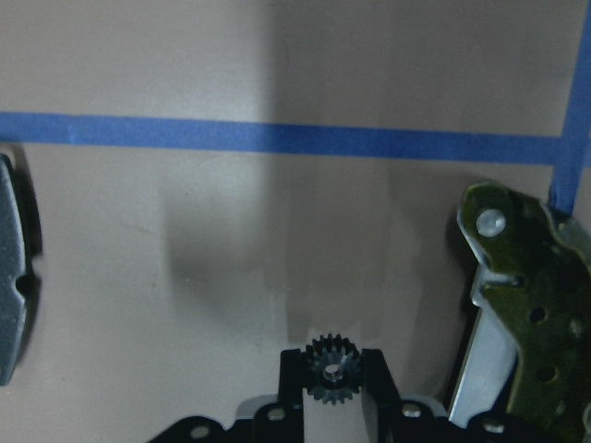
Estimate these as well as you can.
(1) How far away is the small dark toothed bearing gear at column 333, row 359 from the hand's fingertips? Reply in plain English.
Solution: The separation between the fingertips and the small dark toothed bearing gear at column 333, row 359 measures 1.7 cm.
